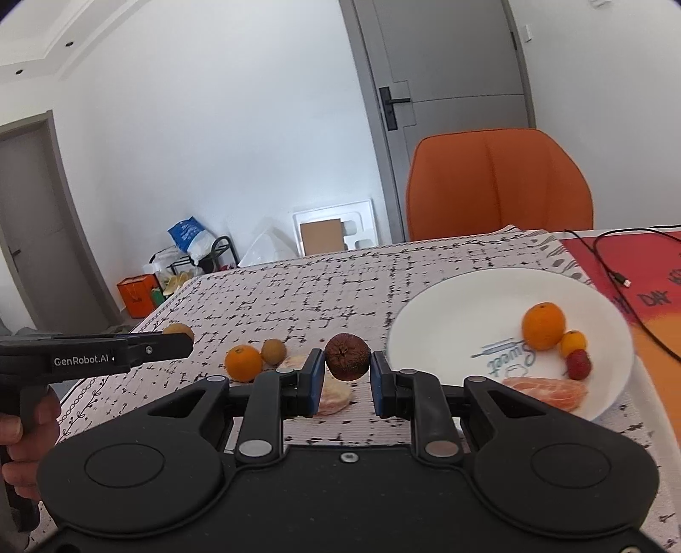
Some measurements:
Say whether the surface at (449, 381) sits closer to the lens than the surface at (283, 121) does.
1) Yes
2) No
1
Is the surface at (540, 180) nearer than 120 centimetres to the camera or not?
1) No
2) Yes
2
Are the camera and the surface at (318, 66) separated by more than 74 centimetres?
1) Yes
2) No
1
